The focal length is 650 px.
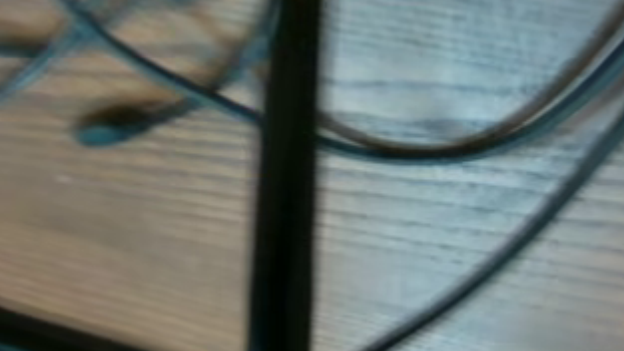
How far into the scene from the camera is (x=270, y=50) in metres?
0.183

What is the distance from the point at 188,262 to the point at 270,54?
11.7cm

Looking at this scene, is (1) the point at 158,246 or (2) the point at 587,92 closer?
(2) the point at 587,92

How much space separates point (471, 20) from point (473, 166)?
4.8 cm

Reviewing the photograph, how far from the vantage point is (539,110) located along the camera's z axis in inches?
6.82

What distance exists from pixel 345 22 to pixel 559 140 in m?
0.067

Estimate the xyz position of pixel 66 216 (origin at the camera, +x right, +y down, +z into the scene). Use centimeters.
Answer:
(-10.4, 1.7, 27.3)

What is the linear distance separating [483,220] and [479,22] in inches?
2.76

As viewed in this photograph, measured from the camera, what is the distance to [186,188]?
0.778 feet

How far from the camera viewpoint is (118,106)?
0.217 m

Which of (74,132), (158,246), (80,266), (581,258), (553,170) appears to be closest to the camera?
(553,170)

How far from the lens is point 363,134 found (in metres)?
0.196

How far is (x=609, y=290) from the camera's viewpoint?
0.212 m

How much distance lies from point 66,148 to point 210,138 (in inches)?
2.49

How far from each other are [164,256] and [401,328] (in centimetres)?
10.2

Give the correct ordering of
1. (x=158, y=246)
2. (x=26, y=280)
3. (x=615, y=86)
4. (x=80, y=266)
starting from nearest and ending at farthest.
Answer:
1. (x=615, y=86)
2. (x=158, y=246)
3. (x=80, y=266)
4. (x=26, y=280)

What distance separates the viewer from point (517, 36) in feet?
0.526

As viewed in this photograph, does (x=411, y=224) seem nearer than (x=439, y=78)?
No

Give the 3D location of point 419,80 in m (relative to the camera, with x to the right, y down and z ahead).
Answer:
(0.029, -0.026, 0.177)

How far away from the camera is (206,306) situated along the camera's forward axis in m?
0.290

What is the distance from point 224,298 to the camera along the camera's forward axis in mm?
280

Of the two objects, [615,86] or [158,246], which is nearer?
[615,86]

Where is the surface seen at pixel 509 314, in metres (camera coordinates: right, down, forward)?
(0.070, 0.049, 0.234)
